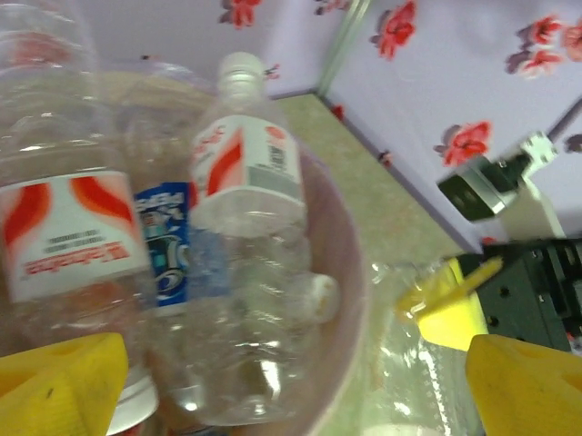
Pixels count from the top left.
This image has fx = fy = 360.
In the end effector's own frame, reaching the white cap at (237, 61) takes a move of 41mm to the left, 47mm up and 194mm forward.
